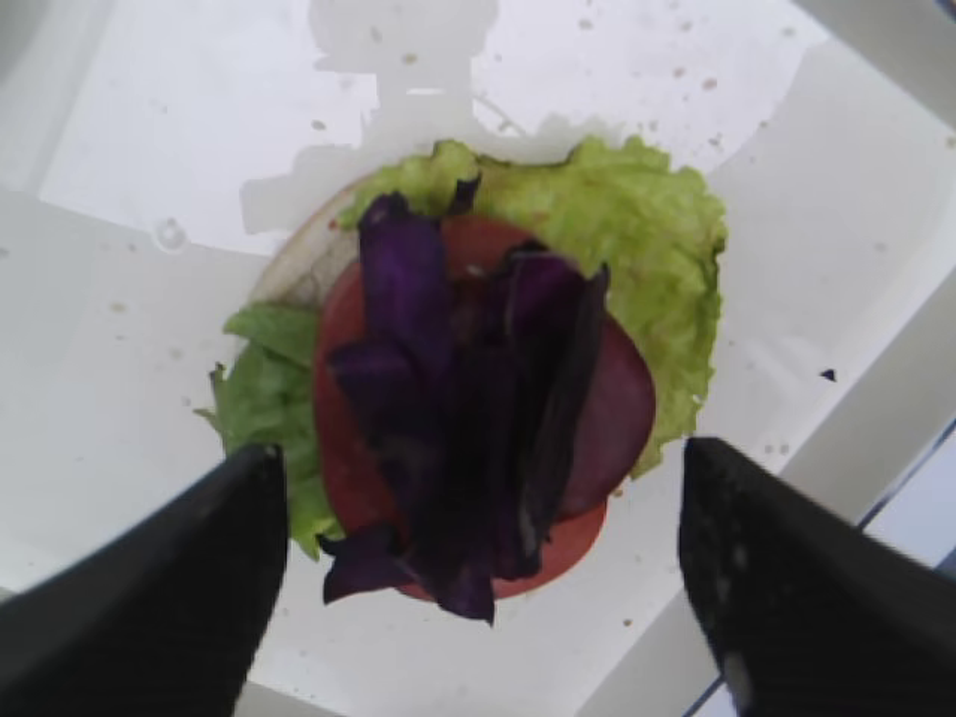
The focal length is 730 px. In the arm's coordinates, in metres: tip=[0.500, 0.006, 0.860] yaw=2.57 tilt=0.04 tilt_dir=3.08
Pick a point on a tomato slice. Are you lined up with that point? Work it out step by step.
Tomato slice: at (592, 432)
Going straight down, the gripper lands at: (481, 452)
Offset right in the picture: about 0.025 m
Offset up in the picture: about -0.007 m, ignoring height (the point only appears above the landing spot because of the viewpoint)
Picture right, in the arm's axes = (cos(yaw), sin(yaw)) = (cos(2.57), sin(2.57)) = (-0.841, 0.541)
Picture up, in the arm's axes = (-sin(yaw), cos(yaw)) = (-0.541, -0.841)
Move = offset right * picture right + offset up * picture up = 0.025 * (-0.841, 0.541) + (-0.007) * (-0.541, -0.841) = (-0.017, 0.019) m
Goal = tip + move = (0.500, 0.006) + (-0.017, 0.019) = (0.483, 0.025) m
Distance to move = sqrt((-0.017)^2 + 0.019^2) = 0.025 m
Lined up (within 0.02 m)? 0.025 >= 0.02, so no
